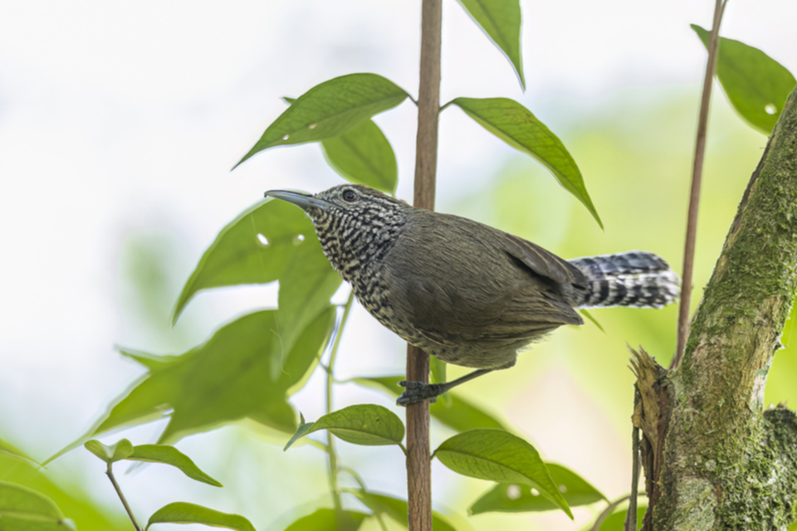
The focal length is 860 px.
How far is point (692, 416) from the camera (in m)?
0.250
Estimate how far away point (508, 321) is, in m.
0.312
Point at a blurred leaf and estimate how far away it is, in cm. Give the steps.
Location: (222, 382)
Edges: (51, 459), (327, 339)
Apparent size = √((327 - 51)² + (459 - 339)²) = 301 px
True size ≈ 10.8 cm
Distance = focal length · true size / apparent size = 860 · 10.8 / 301 = 30.9 cm
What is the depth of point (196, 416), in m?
0.298
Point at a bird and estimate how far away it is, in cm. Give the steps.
Location: (467, 280)
Edges: (265, 194), (673, 300)
Apparent size = √((673 - 265)² + (300 - 194)²) = 422 px
True size ≈ 15.5 cm
Distance = focal length · true size / apparent size = 860 · 15.5 / 422 = 31.6 cm
